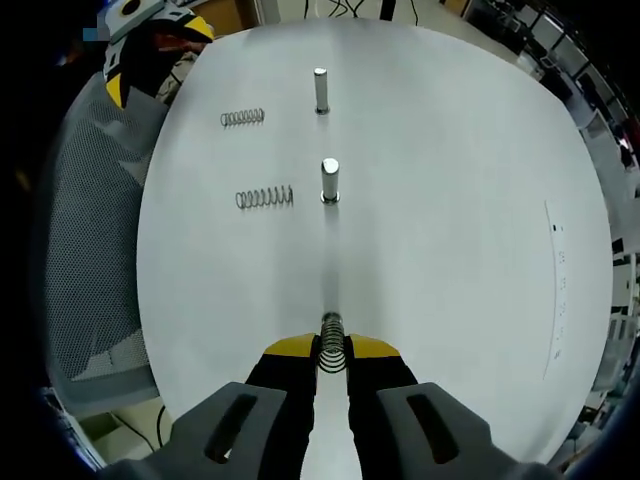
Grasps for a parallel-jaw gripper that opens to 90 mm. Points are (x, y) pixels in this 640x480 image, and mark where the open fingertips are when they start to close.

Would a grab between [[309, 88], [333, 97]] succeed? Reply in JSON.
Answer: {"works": true}

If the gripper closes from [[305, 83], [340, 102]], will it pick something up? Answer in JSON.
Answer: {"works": true}

